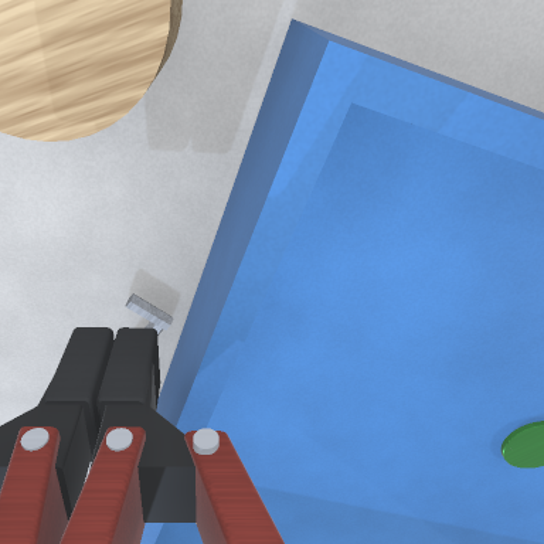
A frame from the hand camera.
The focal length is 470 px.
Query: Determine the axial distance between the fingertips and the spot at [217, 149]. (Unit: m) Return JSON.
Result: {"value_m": 0.024}
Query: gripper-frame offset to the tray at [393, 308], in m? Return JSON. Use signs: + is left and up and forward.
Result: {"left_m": -0.075, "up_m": 0.001, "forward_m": 0.020}
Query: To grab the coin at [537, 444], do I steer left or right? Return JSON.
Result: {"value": "right"}
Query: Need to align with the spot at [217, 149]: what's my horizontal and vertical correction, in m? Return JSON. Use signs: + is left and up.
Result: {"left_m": -0.025, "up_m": 0.045}
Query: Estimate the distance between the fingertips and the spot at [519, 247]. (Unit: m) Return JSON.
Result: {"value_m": 0.108}
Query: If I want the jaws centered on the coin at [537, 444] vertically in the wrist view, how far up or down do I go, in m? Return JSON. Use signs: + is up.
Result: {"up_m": -0.056}
